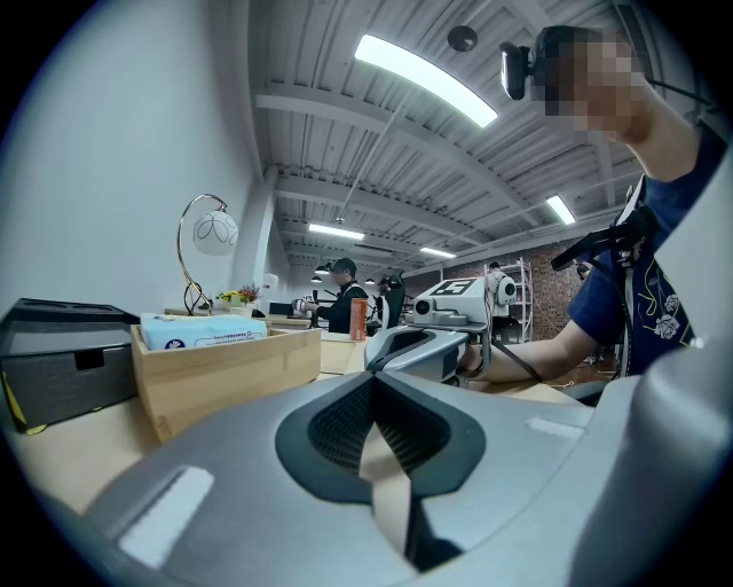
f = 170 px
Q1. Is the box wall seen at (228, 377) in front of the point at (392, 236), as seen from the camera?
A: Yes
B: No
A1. A: Yes

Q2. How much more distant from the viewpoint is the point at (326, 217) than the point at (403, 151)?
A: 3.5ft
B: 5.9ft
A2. B: 5.9ft

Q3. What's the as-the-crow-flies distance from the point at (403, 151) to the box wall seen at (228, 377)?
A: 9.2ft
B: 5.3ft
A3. A: 9.2ft

